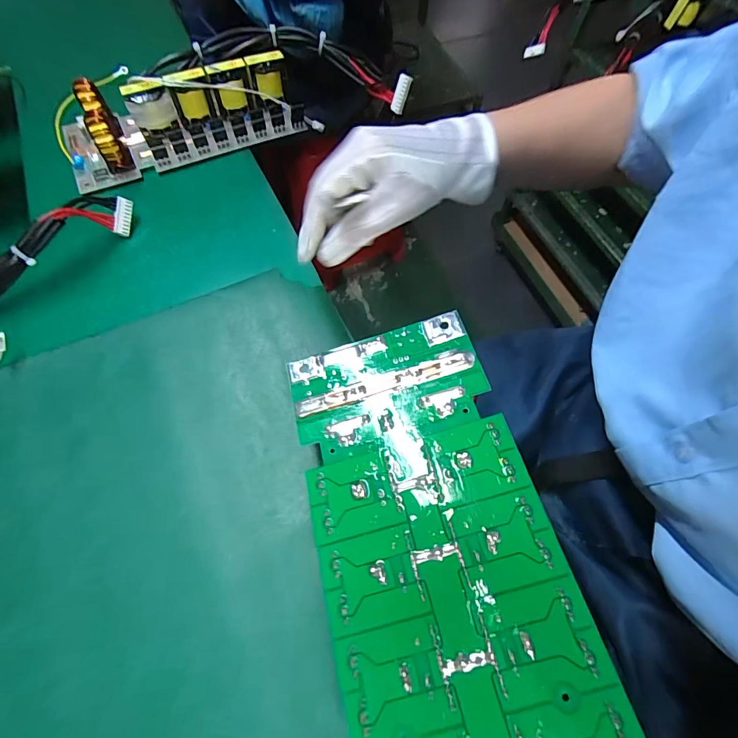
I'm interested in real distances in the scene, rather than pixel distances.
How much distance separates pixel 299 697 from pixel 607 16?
113.3cm

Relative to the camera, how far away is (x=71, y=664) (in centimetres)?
24.8

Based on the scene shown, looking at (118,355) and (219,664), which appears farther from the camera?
(118,355)

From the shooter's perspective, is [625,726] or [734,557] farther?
[734,557]

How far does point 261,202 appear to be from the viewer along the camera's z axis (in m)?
0.436

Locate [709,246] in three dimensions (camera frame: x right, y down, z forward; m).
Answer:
(0.218, -0.079, 0.261)

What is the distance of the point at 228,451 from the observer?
312 millimetres

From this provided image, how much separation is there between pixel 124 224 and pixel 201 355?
17.4 centimetres

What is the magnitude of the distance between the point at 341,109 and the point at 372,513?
83.7 cm

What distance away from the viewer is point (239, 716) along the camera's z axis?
24.1cm

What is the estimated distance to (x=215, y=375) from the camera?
1.121 feet

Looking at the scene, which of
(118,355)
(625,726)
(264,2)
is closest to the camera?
(625,726)

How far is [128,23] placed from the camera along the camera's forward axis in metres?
0.698

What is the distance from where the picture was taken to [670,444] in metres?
0.259

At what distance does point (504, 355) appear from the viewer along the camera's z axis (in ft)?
1.556

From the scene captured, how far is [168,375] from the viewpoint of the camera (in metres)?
0.338

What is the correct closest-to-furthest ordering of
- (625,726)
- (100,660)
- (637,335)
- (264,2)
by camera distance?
(625,726)
(100,660)
(637,335)
(264,2)

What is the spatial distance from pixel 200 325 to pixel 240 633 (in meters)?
0.245

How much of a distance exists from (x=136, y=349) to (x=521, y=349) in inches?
15.73

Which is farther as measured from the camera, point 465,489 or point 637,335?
point 637,335

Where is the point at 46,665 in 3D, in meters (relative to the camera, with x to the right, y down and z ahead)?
(-0.196, 0.181, 0.248)

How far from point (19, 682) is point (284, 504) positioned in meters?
0.181

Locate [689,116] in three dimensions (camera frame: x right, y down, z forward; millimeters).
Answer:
(214, -168, 271)
